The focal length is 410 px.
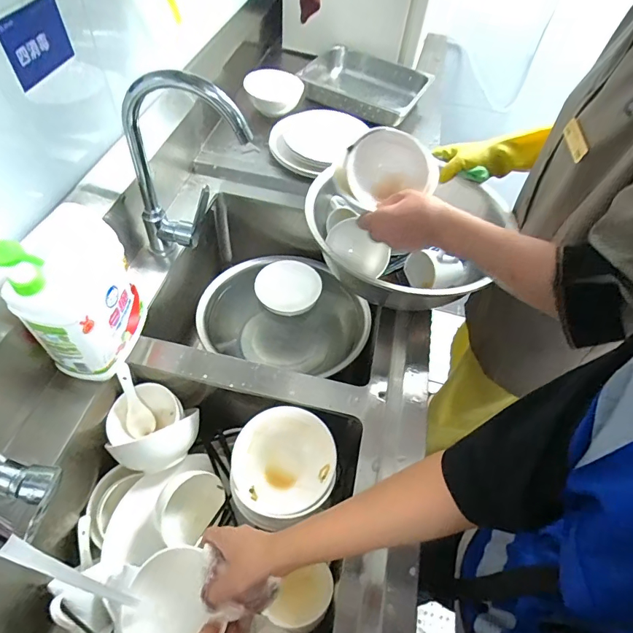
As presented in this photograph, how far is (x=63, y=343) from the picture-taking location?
51.4 centimetres

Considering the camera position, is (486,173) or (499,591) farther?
(486,173)

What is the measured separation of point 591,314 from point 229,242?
78.4 cm

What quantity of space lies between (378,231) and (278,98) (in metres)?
0.706

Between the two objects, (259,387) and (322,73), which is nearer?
(259,387)

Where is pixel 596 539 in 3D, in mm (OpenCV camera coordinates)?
(172, 137, 253)

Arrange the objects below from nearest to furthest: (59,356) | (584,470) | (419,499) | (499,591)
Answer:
1. (584,470)
2. (419,499)
3. (499,591)
4. (59,356)

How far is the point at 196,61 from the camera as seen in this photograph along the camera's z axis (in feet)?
3.303

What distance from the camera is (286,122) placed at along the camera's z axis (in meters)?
0.941

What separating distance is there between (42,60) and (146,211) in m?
0.240

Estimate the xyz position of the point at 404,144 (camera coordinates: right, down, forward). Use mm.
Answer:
(126, -248, 594)

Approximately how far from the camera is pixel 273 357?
917 millimetres

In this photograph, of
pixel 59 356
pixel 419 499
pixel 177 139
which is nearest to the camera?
pixel 419 499

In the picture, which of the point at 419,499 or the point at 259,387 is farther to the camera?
the point at 259,387

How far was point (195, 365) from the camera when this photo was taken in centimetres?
65.6

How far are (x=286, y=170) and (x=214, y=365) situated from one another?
1.608 feet

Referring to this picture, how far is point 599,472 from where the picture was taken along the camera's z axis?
0.820ft

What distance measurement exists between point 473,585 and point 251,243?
83.4cm

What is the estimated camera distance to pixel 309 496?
25.26 inches

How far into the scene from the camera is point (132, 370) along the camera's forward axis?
666 mm

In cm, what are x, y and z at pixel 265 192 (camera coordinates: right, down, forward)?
(-11.5, -27.5, 92.1)

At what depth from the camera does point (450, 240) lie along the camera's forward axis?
0.504 metres

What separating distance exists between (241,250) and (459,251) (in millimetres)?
682
